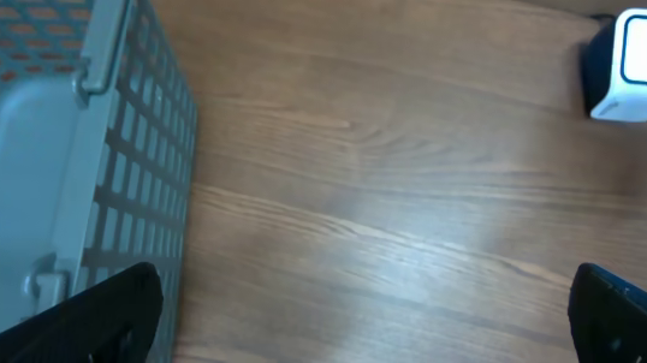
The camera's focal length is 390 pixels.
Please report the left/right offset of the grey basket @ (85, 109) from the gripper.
About 14.6 cm to the left, I think.
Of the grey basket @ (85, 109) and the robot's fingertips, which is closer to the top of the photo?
The grey basket @ (85, 109) is nearer the top of the photo than the robot's fingertips.
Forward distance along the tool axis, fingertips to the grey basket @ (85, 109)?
I'd say 12.5 cm.
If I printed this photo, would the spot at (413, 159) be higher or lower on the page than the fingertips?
The spot at (413, 159) is higher in the photo.
